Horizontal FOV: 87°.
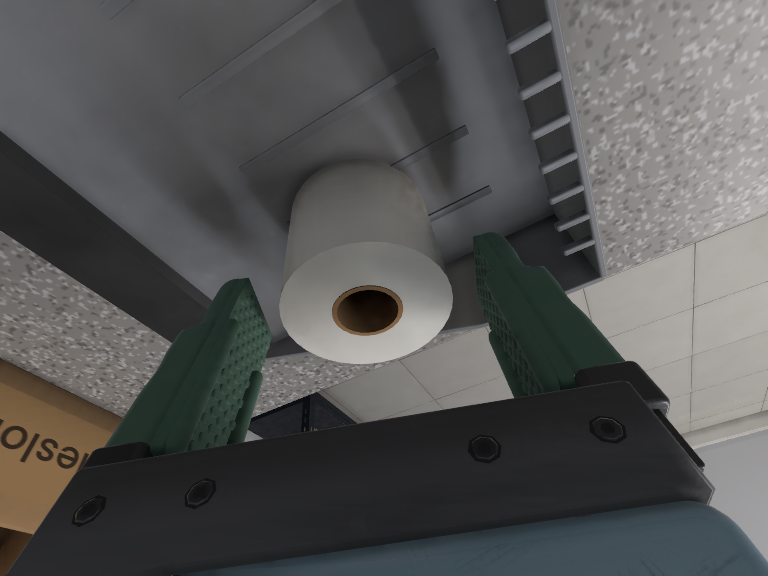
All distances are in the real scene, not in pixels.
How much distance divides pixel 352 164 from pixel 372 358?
0.08 metres

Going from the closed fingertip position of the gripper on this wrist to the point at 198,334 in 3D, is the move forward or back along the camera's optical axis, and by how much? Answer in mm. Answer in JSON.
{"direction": "back", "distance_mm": 36}

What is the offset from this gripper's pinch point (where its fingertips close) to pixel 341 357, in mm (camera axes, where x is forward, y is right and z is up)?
(2, -10, -27)

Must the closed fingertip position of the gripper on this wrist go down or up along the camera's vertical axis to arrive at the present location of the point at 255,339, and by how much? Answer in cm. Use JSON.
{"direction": "down", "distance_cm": 1.8}

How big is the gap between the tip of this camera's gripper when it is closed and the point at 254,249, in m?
0.07

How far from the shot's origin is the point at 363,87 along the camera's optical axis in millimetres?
143

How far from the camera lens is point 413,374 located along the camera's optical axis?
1.86 m

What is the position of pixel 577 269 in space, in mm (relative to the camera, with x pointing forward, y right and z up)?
(163, 78, 7)

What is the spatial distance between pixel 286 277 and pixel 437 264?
4.9 centimetres

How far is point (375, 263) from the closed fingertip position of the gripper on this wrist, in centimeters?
2.9

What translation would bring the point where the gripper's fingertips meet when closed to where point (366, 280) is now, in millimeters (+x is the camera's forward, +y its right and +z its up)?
(-23, 1, 3)

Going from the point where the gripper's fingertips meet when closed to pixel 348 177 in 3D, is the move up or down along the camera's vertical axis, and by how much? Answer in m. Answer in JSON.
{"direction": "up", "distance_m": 0.041}

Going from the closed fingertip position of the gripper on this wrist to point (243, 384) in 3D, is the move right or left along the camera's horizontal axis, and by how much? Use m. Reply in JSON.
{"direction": "left", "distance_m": 0.038}

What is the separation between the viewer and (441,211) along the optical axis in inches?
7.08

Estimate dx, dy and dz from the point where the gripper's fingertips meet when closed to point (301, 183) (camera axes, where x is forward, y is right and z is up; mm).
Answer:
(12, -27, 43)

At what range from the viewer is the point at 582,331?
3.54 inches

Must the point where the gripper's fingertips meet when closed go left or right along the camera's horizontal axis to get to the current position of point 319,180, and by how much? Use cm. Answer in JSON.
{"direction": "left", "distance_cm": 1.8}

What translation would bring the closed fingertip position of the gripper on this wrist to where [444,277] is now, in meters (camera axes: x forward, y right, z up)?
(-0.021, 0.027, 0.004)

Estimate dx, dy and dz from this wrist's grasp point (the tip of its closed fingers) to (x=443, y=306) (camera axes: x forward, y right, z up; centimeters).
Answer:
(-1.2, 2.8, -0.6)
